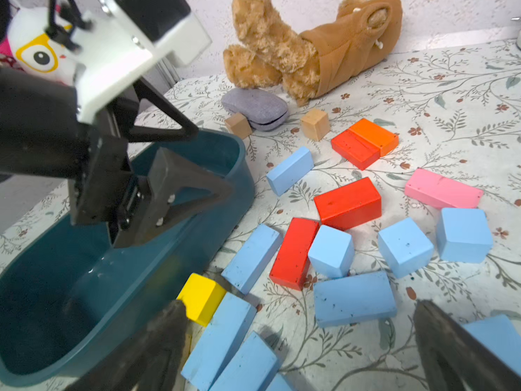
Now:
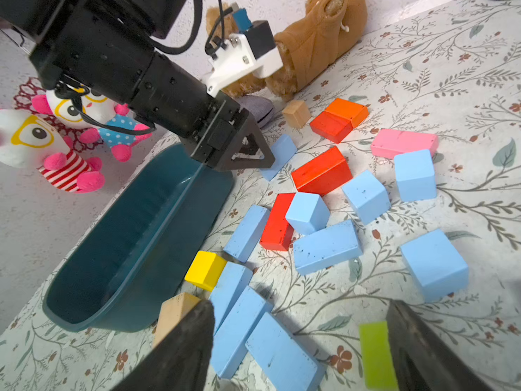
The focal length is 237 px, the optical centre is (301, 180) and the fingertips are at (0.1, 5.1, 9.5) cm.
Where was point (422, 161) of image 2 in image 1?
[476, 224]
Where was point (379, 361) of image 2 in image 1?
out of view
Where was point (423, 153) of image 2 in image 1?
[476, 214]
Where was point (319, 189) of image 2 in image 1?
[345, 223]
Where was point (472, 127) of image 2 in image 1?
[516, 189]
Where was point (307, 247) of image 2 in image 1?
[332, 296]
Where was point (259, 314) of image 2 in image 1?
[269, 374]
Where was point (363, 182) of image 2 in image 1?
[405, 231]
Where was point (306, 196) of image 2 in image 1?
[335, 233]
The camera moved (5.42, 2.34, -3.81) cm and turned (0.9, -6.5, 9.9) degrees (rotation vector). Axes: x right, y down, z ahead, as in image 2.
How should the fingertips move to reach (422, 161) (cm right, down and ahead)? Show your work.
Match in image 1: (476, 224)
Lens distortion: small
Corrected for the turn = (476, 224) rotated by (-0.9, 6.5, -9.9) degrees = (528, 196)
Parallax in x = 528 - 422 = 106 px
Pixels from centre = 528 - 301 = 227 px
Depth = (focal length * move right - pixels from centre * move ahead) / parallax = (237 * 5.42 - 227 * (-3.81)) / 106 = (1284.54 - (-864.87)) / 106 = 2149.41 / 106 = 20.3 cm
Right of the camera ≈ 10.4 cm
Down from the camera ≈ -1.4 cm
From the fingertips = (right, down, depth) - fingertips = (10.4, -1.4, 20.3) - (0.1, 5.1, 9.5) = (10.3, -6.5, 10.8) cm
Between the fingers? no
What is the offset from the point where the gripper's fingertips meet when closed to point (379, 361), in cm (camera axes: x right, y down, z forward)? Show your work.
Match in image 1: out of view, so can't triangulate
Estimated depth ≈ 13.5 cm
Right of the camera ≈ 4.4 cm
Down from the camera ≈ 9.7 cm
From the fingertips = (right, down, depth) - fingertips = (4.4, 9.7, 13.5) - (0.1, 5.1, 9.5) = (4.3, 4.6, 4.0) cm
Between the fingers? no
